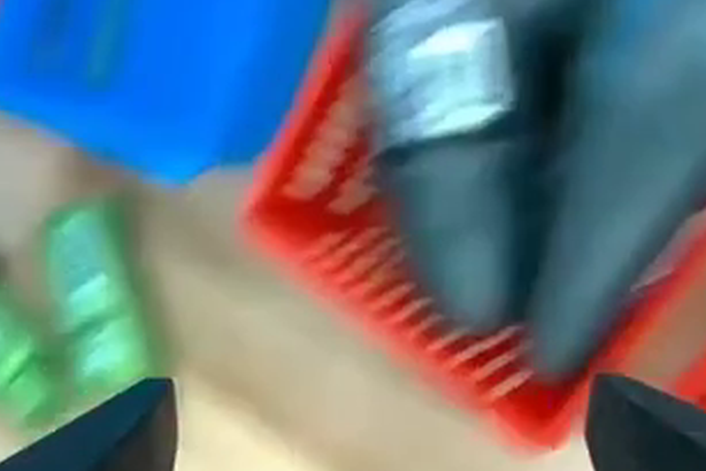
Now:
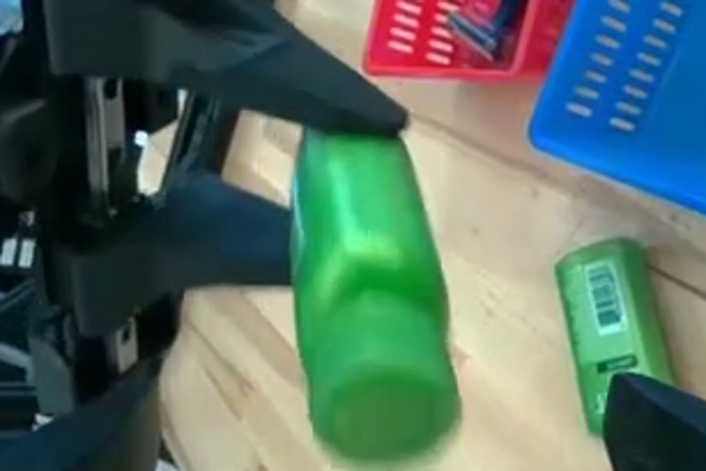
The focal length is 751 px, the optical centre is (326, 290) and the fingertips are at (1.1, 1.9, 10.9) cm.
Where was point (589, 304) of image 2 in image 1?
[63, 263]
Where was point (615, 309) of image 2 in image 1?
[91, 267]
